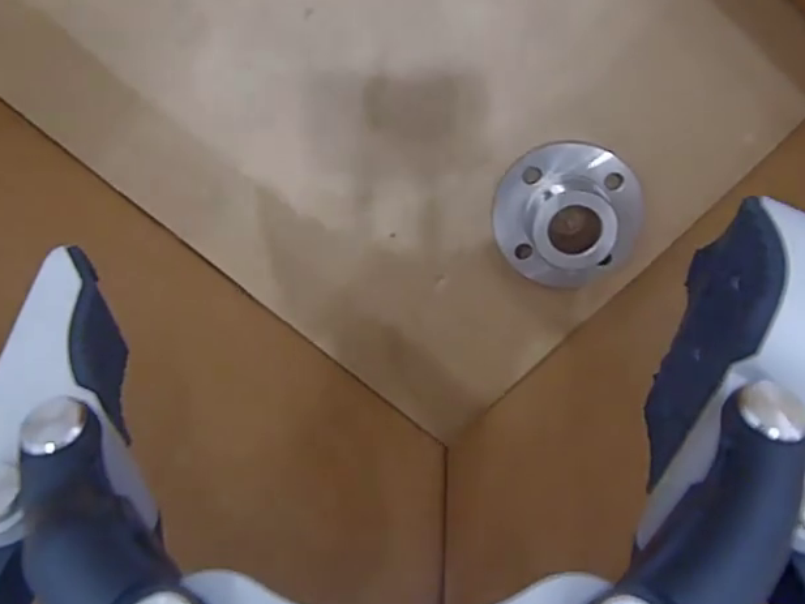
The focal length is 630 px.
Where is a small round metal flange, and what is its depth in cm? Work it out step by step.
Pixel: (566, 206)
Endpoints: (492, 214), (642, 214)
Size in the image = 642 − 492 = 150 px
Real size ≈ 5.7 cm
Depth = focal length × real size ÷ size in the image = 630 × 5.7 ÷ 150 = 23.9 cm
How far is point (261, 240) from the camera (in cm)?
25.6
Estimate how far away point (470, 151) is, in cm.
23.8
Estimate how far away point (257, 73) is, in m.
0.24
